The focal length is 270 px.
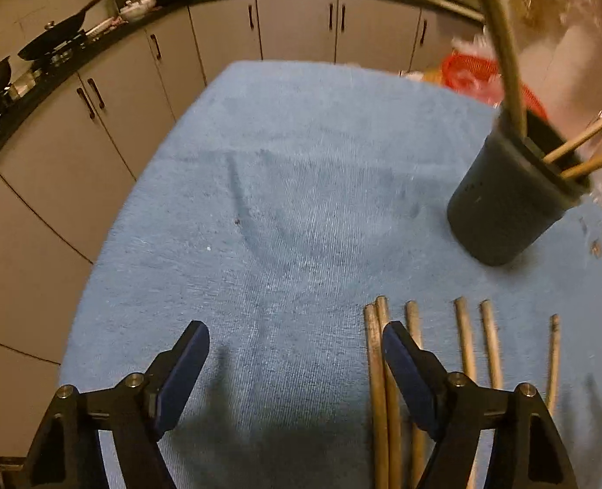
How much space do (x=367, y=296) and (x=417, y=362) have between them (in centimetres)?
7.7

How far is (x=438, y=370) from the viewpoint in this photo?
7.7cm

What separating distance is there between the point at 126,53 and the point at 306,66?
861 mm

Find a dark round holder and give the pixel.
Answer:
(512, 202)

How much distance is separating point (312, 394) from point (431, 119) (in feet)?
0.990

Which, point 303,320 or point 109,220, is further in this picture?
point 109,220

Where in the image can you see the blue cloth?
(298, 180)

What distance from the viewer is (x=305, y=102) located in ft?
0.879

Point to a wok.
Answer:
(54, 40)

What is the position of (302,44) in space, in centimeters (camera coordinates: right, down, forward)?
(1.3, -97.4, 103.7)

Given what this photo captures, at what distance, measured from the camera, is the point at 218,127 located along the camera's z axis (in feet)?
0.802

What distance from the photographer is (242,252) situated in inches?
6.85

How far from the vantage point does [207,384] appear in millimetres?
131

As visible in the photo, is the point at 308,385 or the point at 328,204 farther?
the point at 328,204

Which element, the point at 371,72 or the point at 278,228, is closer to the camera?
the point at 278,228

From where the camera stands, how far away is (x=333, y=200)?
0.645 ft

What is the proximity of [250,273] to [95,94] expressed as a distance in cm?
93.2

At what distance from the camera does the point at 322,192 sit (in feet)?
0.657

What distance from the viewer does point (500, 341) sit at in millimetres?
141

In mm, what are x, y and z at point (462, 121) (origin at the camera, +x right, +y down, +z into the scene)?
(205, -157, 269)
